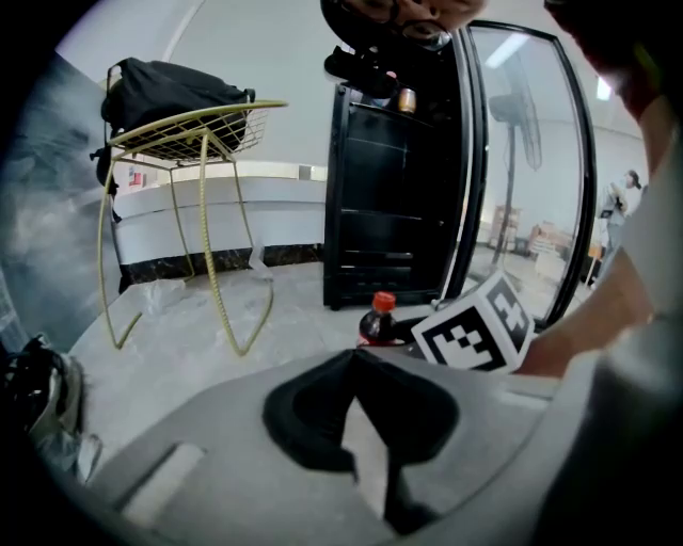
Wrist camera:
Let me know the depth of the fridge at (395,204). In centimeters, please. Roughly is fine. 65 cm
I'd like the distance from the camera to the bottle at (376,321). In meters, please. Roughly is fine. 0.23 m
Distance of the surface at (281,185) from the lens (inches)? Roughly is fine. 24 in
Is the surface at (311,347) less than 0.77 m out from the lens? yes
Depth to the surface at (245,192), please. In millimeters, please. 545 mm
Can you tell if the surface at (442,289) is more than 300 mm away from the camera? yes
